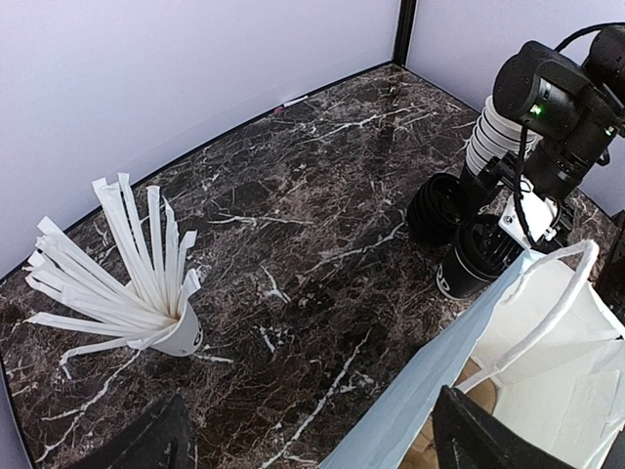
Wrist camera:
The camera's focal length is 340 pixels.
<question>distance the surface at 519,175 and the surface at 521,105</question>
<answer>8.7 cm</answer>
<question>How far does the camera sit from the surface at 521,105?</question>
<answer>20.6 cm</answer>
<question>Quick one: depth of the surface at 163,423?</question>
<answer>8.0 cm</answer>
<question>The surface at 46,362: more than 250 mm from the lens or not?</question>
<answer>yep</answer>
